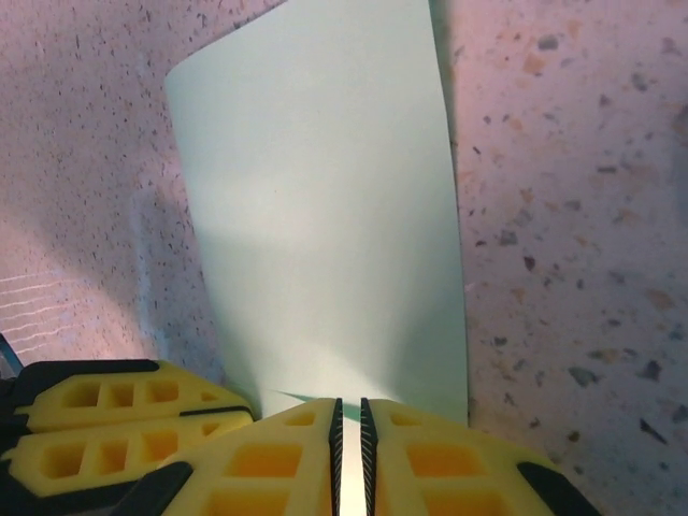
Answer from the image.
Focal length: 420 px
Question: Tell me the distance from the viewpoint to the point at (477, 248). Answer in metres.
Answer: 0.080m

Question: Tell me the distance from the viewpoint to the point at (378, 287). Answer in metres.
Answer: 0.099m

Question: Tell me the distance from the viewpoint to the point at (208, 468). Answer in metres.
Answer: 0.061m

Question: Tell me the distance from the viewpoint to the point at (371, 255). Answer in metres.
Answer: 0.098m

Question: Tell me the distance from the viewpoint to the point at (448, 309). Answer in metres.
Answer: 0.087m

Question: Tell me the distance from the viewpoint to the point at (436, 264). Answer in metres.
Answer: 0.087m

